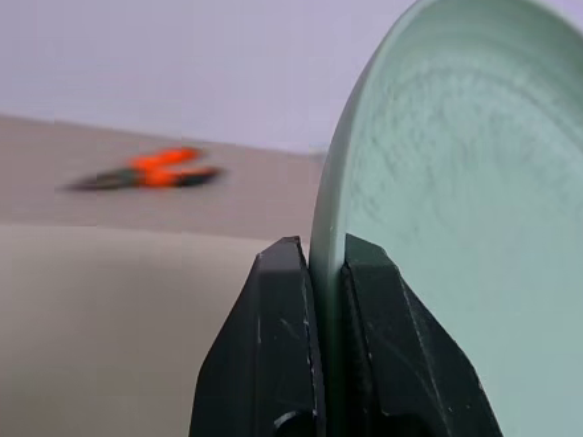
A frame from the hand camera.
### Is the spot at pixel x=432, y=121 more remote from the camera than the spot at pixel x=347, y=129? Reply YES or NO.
YES

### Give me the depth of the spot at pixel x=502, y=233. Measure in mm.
157

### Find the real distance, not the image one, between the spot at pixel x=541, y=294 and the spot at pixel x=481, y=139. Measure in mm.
50

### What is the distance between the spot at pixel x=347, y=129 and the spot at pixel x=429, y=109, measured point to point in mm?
60

